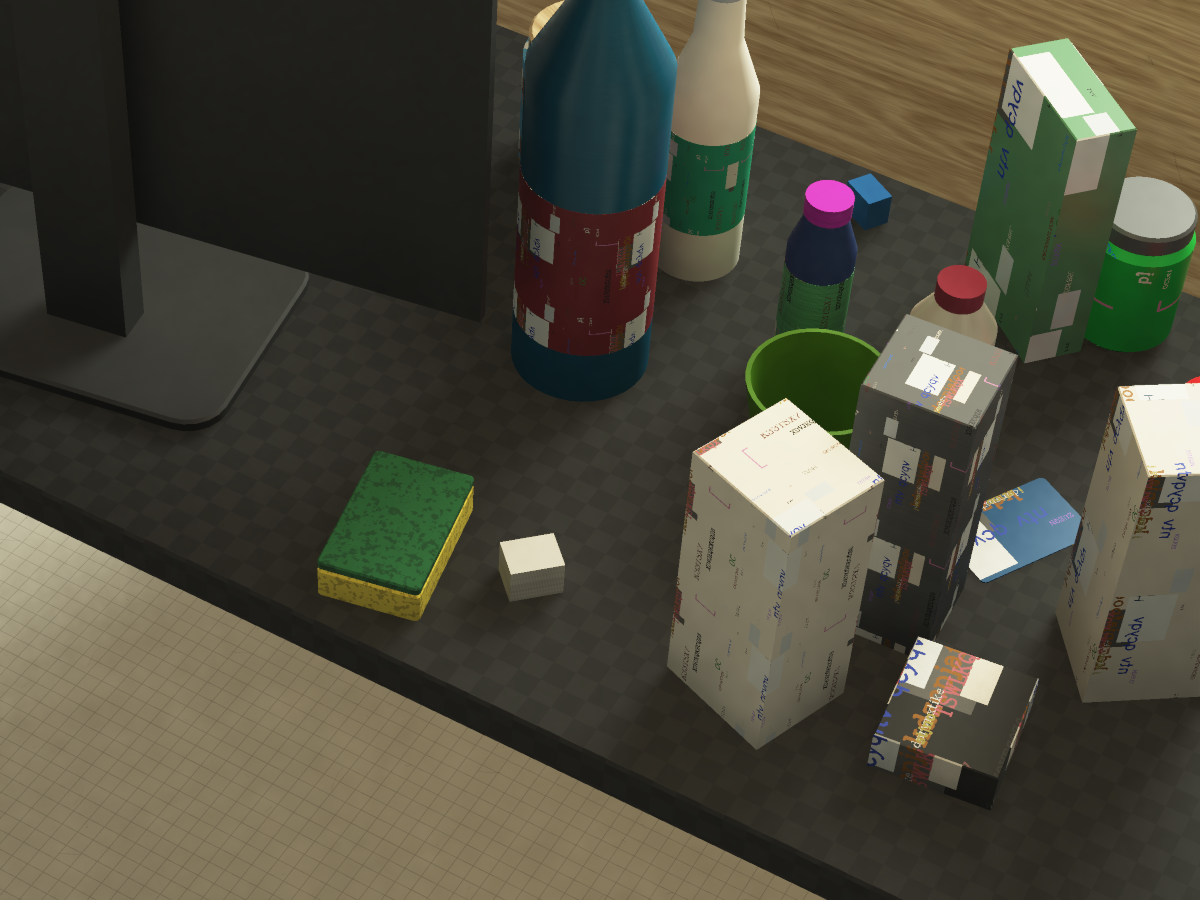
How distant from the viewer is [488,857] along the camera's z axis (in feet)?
8.093

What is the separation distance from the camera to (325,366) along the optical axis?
1.723 meters

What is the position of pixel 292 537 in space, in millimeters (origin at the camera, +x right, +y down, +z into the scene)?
(-182, 52, 1621)

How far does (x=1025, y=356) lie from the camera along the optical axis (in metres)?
1.757

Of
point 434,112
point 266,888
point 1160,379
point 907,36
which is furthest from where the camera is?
point 266,888

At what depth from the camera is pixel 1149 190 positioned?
173.5cm

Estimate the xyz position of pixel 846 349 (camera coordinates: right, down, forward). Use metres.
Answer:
(0.149, -0.061, 1.659)

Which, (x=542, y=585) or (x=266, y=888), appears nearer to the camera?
(x=542, y=585)

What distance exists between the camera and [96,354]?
1.704 metres

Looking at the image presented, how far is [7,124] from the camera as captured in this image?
1.661 m

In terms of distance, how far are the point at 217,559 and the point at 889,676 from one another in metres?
0.398

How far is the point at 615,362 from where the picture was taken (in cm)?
169.7

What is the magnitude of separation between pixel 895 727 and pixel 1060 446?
0.931 feet

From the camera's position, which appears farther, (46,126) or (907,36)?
(907,36)

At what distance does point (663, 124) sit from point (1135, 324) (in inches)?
14.37

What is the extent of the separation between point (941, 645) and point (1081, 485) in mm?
193

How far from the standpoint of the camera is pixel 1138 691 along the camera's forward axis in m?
1.565

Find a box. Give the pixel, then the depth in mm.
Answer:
(953, 723), 1514 mm
